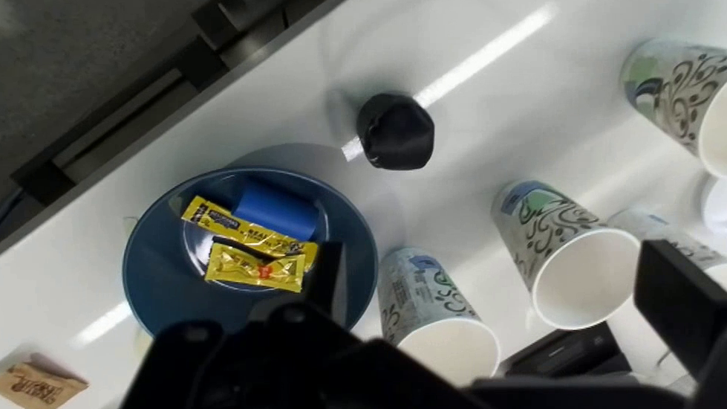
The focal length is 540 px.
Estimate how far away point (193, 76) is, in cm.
48.4
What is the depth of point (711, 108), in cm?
34.5
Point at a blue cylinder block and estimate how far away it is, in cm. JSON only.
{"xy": [277, 210], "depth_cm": 40.6}
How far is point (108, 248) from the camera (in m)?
0.425
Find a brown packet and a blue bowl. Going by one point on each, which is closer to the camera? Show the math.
Brown packet: pixel (36, 389), depth ≈ 46.1 cm
Blue bowl: pixel (168, 297), depth ≈ 41.3 cm
Depths: 41.3 < 46.1
Answer: blue bowl
